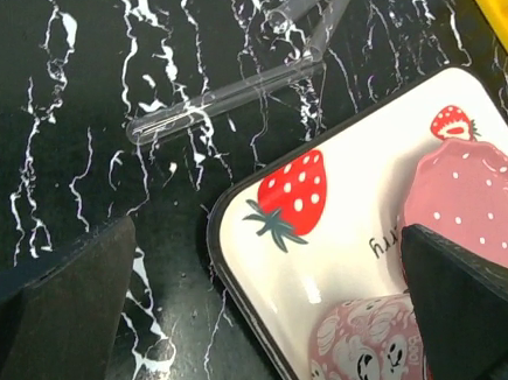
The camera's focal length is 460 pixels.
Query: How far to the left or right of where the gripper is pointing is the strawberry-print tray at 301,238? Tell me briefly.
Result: About 21 millimetres right, I think.
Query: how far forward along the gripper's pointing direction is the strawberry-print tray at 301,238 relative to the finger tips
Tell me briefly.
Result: I'd say 104 millimetres.
